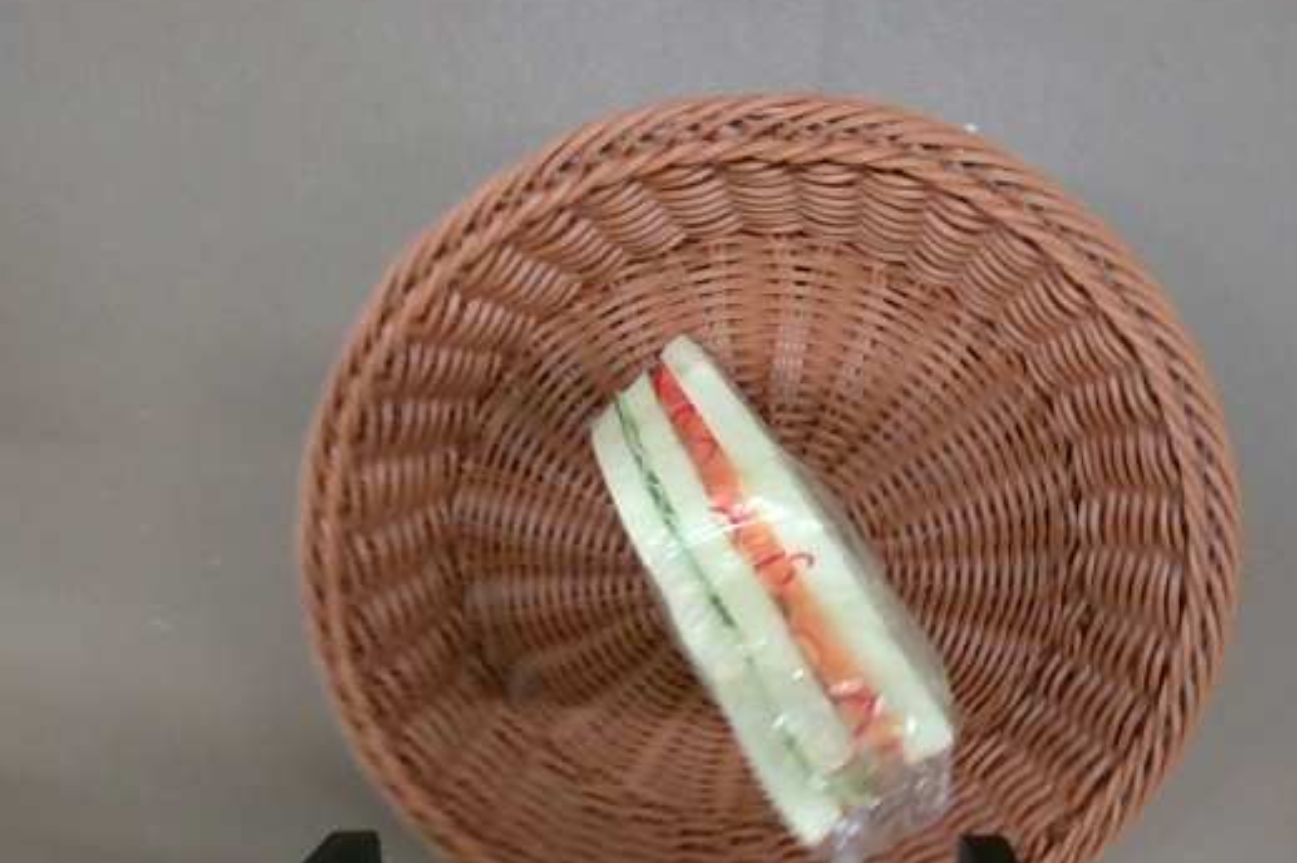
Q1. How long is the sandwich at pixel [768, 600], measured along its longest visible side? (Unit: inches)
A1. 6.2 in

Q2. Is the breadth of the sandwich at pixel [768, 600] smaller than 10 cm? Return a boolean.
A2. true

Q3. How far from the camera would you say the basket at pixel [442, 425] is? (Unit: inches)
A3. 12.6 in

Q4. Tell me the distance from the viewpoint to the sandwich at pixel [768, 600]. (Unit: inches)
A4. 10.3 in

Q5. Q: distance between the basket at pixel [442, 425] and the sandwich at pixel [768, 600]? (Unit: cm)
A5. 13.2 cm

